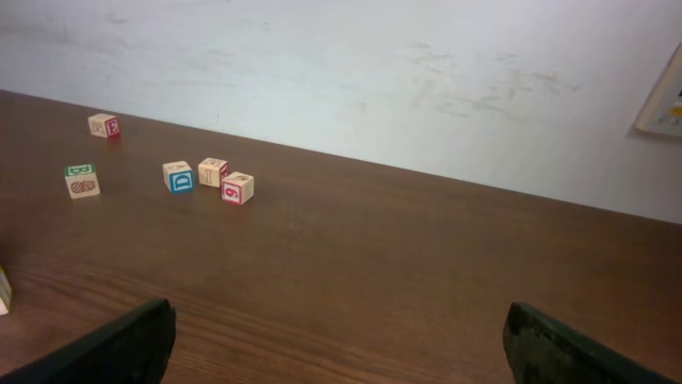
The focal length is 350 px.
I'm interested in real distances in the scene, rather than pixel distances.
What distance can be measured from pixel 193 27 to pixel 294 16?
0.183m

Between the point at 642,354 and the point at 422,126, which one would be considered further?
the point at 422,126

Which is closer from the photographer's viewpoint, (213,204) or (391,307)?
(391,307)

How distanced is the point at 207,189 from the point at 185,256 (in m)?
0.143

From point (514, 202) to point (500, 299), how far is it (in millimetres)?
259

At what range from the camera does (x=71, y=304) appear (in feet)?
0.950

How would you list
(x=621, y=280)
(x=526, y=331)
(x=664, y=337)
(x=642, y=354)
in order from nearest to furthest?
1. (x=526, y=331)
2. (x=642, y=354)
3. (x=664, y=337)
4. (x=621, y=280)

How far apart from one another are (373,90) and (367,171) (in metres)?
0.137

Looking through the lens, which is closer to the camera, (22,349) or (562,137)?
(22,349)

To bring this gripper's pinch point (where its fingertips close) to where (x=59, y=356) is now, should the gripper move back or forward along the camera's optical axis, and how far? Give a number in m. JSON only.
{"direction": "back", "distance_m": 0.033}

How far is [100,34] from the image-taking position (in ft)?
2.056

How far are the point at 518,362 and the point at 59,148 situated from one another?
656 millimetres

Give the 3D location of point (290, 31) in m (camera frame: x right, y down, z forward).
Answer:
(-0.078, -0.260, 0.563)

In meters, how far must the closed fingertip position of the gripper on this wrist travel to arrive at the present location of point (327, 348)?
0.214

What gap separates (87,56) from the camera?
0.650 metres

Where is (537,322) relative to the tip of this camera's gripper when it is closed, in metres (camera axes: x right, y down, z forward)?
(0.047, -0.004, -0.014)

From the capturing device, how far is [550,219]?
1.781 ft

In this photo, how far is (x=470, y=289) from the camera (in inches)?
14.74

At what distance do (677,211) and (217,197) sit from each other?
0.742 m

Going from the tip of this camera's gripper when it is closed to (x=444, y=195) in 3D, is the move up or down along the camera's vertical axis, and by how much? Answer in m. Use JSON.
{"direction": "up", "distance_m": 0.027}

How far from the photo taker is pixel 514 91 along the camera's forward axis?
54.0 centimetres

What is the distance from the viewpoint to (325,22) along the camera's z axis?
0.547 meters

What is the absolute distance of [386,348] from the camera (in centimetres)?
29.4

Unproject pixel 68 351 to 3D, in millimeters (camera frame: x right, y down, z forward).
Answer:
(-50, 30, 64)

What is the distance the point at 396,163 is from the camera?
2.081 feet

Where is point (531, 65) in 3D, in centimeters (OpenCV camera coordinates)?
(29.2, -18.9, 51.8)

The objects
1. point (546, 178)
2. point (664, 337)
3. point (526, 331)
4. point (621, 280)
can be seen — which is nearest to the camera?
point (526, 331)
